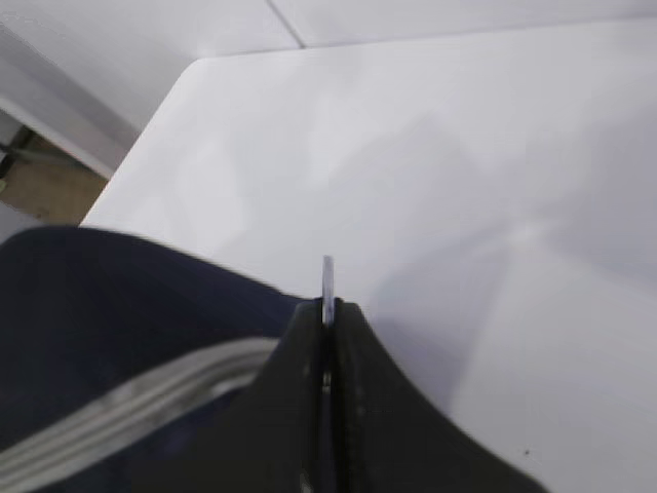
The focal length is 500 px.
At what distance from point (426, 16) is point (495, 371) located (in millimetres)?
301

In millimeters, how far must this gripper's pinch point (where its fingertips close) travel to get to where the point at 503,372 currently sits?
184

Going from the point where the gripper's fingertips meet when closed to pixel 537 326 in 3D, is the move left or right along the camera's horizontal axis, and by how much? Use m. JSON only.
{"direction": "right", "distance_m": 0.113}

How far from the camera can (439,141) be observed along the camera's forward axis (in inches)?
14.99

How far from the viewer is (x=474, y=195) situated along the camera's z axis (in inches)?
13.32

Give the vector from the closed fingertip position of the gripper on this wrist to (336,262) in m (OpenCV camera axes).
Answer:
(0.005, 0.001, 0.251)

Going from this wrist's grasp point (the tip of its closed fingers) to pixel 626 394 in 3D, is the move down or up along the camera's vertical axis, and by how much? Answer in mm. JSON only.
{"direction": "down", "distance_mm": 53}

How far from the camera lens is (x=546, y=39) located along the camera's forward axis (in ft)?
1.229

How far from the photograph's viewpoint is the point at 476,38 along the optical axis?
16.38 inches

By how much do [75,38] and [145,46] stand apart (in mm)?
184

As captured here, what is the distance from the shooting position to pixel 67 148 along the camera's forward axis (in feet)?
5.270

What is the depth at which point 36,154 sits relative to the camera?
3035mm

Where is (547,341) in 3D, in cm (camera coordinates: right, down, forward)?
(11.4, 6.0, 26.6)

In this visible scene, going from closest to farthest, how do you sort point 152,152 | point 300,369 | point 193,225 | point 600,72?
point 300,369 < point 600,72 < point 193,225 < point 152,152

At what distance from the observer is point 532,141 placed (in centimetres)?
33.6

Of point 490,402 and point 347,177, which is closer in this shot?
point 490,402

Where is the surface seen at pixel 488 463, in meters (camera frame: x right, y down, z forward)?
(0.019, 0.028, 0.061)

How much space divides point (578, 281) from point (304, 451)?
25.1 centimetres

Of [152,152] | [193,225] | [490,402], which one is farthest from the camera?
[152,152]

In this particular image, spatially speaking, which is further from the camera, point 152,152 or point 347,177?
point 152,152

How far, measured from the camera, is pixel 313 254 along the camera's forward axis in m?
0.390

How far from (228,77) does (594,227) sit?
46.1 cm

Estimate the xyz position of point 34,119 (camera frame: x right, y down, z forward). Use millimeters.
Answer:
(-850, -308, 1457)

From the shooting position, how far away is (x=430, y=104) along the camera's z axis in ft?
1.332

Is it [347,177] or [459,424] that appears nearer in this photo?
[459,424]

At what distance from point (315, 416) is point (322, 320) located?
0.029 m

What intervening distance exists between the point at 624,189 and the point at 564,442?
0.143 m
